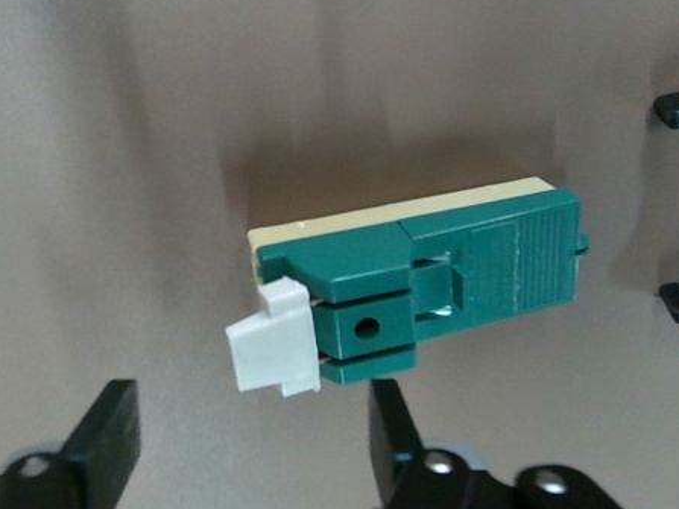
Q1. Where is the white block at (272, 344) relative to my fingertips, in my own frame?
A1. 5 millimetres right, 13 millimetres up, 19 millimetres forward

